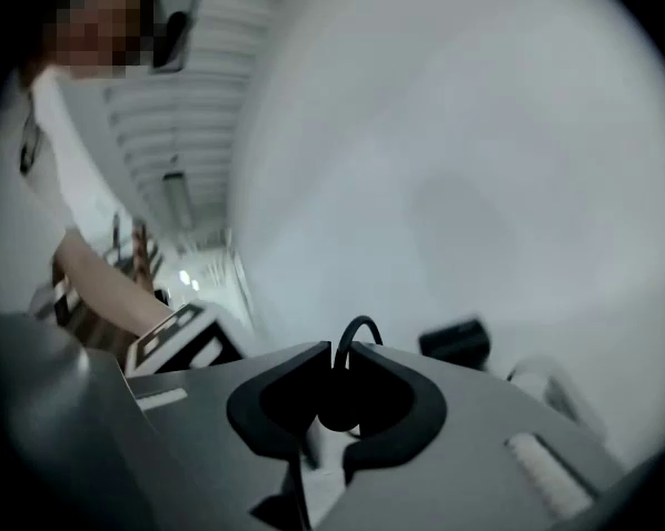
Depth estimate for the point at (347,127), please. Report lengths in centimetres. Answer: It's roughly 40.9 centimetres from the lens.
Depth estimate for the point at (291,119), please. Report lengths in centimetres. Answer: It's roughly 60.6 centimetres from the lens.
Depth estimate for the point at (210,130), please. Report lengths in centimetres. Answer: It's roughly 125.4 centimetres from the lens.
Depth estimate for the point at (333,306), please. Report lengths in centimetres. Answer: It's roughly 69.2 centimetres from the lens.
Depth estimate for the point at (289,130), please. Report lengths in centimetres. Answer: It's roughly 64.0 centimetres from the lens.
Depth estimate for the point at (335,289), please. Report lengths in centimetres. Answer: It's roughly 65.1 centimetres from the lens.
